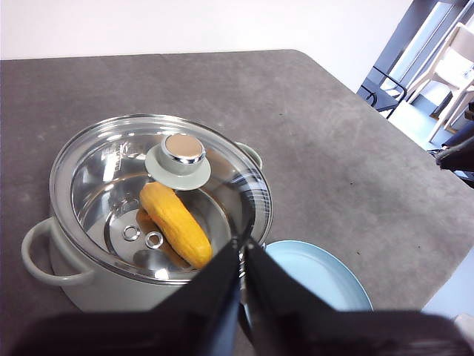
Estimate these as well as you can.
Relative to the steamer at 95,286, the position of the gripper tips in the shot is higher.
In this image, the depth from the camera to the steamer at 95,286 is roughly 310 mm.
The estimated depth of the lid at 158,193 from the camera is 426 mm.
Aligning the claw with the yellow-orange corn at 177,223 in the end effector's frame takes 79 mm left and 123 mm down.
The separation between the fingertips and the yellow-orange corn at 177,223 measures 288 mm.
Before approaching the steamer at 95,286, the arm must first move 134 mm left and 130 mm down.
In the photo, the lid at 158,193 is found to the left of the gripper.
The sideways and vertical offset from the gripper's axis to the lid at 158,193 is 106 mm left and 95 mm down.
